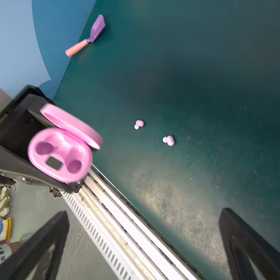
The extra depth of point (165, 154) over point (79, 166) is 21.7 cm.
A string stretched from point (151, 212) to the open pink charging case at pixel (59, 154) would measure 27.7 cm.
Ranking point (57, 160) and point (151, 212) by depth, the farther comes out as point (151, 212).
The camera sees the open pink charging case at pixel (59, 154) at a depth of 13.9 cm.
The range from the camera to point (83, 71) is 57.4 cm.
